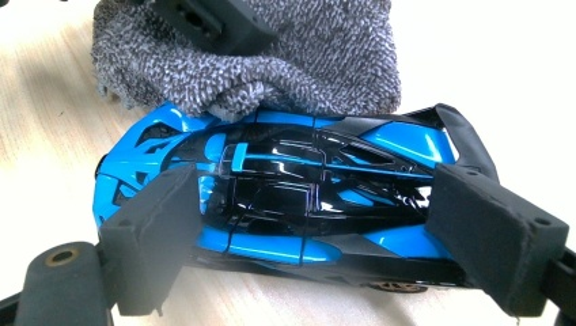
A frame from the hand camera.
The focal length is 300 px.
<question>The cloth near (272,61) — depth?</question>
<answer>I'd estimate 11.3 cm.</answer>
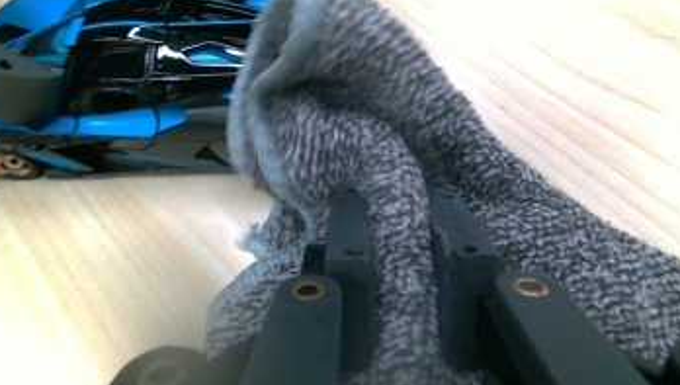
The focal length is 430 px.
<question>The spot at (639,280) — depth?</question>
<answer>I'd estimate 7.5 cm.</answer>
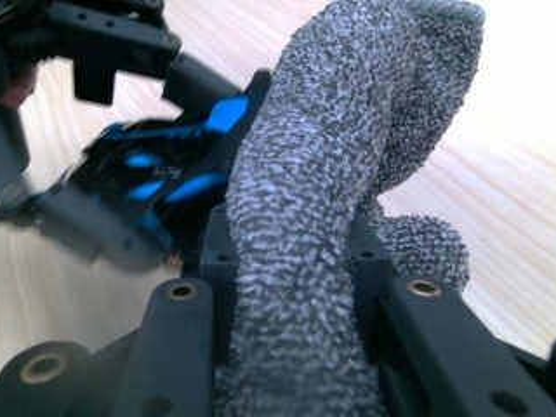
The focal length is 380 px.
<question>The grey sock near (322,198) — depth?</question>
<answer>I'd estimate 7.4 cm.</answer>
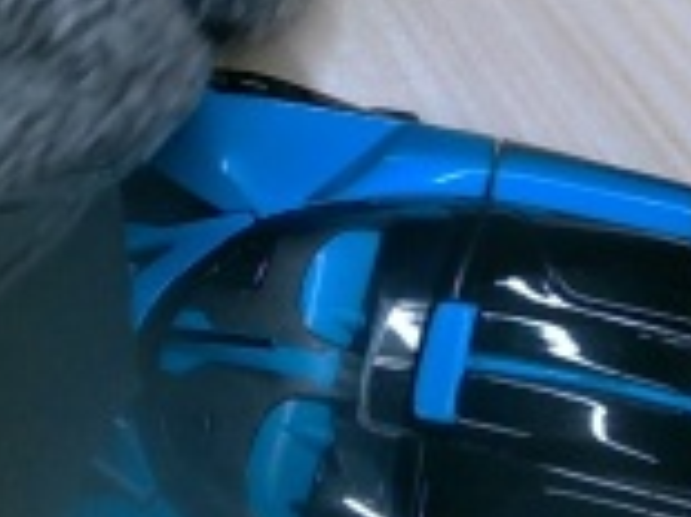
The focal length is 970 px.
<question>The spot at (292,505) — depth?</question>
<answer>I'd estimate 9.3 cm.</answer>
